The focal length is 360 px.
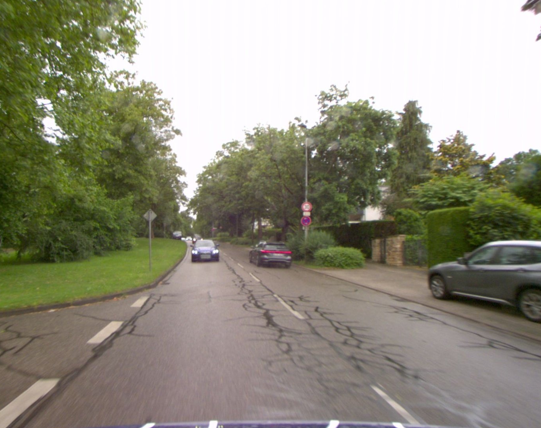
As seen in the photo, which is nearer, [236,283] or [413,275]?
[236,283]

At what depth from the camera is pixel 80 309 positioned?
778 centimetres

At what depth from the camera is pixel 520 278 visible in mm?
7807

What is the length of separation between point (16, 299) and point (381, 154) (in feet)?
70.2

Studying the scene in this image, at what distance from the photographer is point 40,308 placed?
7.18 m

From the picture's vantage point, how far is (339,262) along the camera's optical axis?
19.4 metres

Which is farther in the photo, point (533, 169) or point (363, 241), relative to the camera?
point (363, 241)

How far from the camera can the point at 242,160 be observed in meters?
34.8

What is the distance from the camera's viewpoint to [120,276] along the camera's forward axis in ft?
43.7

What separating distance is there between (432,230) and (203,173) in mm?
50710

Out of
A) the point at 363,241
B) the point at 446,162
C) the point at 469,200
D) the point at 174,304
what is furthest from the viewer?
the point at 446,162

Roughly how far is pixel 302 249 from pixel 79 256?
1398cm

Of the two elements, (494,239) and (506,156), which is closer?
(494,239)

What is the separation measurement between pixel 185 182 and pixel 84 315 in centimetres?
4900

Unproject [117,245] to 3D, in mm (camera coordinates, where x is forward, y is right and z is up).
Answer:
(29773, -13724, -2733)

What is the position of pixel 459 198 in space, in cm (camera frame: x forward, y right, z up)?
(1951, 898, 68)

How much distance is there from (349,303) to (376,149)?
17.1 meters

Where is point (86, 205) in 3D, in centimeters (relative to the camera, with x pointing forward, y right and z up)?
(2216, -1232, 59)

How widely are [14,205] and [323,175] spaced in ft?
55.6

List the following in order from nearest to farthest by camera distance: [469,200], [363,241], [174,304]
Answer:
1. [174,304]
2. [469,200]
3. [363,241]

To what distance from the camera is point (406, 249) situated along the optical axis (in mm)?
19702

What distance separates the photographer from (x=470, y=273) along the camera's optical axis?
29.6ft

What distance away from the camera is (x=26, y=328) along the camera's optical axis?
6171 millimetres
